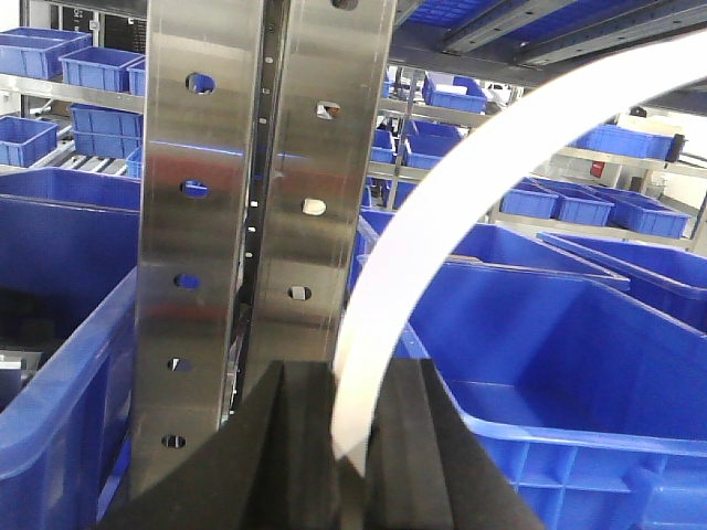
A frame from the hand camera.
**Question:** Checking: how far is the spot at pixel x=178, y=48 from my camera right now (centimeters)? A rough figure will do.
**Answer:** 23 cm.

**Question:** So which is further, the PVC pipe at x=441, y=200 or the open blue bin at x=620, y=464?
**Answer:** The open blue bin.

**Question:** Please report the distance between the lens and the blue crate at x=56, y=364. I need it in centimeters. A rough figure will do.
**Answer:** 27 cm.

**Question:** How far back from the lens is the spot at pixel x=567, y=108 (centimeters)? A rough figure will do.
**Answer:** 9 cm.

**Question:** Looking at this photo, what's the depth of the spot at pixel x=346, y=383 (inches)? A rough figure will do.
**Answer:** 4 in.

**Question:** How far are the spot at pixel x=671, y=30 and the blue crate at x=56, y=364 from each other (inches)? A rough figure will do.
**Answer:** 33 in.

